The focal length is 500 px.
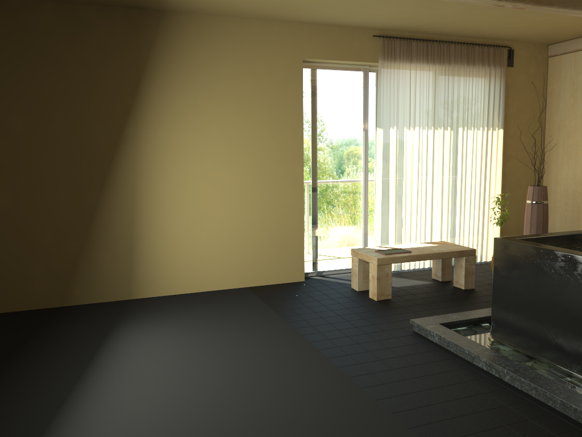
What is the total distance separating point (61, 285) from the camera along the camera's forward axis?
4.54 metres

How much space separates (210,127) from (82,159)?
1193mm

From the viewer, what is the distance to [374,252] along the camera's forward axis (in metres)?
4.85

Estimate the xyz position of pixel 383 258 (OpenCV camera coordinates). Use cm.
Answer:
(85, 44, 460)

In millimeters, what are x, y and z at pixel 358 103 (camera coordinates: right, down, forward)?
(754, -1186, 5592)

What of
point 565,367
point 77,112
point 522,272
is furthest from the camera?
point 77,112

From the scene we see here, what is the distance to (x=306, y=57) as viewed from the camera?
514 cm

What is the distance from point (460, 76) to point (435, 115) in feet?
1.87

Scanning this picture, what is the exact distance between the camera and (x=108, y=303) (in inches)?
183

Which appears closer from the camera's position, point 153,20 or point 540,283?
point 540,283

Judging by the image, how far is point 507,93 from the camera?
609 cm

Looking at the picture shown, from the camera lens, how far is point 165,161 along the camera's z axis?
15.6ft

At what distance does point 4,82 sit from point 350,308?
3.51m

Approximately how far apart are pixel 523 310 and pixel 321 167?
275 centimetres

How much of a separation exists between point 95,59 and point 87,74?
0.50 ft

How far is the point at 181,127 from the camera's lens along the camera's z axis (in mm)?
4774

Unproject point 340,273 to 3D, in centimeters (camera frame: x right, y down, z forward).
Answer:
(56, 71, 569)

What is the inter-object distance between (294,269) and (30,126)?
283cm

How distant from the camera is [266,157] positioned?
16.7ft

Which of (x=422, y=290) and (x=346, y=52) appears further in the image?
(x=346, y=52)

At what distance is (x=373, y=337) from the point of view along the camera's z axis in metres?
3.70

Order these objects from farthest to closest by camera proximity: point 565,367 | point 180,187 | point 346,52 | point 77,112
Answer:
point 346,52, point 180,187, point 77,112, point 565,367

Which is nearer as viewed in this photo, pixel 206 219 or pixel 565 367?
pixel 565 367
